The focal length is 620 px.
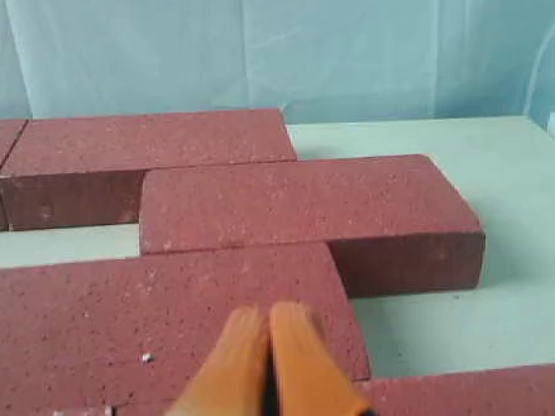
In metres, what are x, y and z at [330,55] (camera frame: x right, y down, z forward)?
(0.058, -0.166, 0.673)

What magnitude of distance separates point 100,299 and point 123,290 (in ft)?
0.046

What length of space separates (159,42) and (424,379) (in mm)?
478

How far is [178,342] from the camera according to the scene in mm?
324

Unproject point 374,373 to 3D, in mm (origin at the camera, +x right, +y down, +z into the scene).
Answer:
(59, 100, 380)

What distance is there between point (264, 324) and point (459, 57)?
0.642m

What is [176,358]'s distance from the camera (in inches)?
12.37

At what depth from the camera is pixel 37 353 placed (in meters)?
0.318

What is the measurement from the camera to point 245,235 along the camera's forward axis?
0.413 meters

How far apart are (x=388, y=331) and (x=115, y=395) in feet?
0.616

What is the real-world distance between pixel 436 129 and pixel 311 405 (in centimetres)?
63.8

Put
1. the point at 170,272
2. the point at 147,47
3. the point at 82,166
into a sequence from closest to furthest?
the point at 170,272 → the point at 82,166 → the point at 147,47

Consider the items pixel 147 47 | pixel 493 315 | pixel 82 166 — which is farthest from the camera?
pixel 147 47

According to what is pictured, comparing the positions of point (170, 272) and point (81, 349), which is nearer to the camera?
point (81, 349)

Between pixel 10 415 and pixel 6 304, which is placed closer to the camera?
pixel 10 415

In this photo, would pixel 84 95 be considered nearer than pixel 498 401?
No

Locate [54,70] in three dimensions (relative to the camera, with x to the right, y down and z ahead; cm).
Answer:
(-23.5, -14.6, 65.7)

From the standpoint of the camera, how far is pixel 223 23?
0.646m

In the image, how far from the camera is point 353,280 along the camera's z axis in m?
0.430

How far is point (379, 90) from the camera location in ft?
2.291

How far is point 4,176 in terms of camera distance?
482mm

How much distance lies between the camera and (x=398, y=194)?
1.520ft

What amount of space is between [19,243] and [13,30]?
0.259m
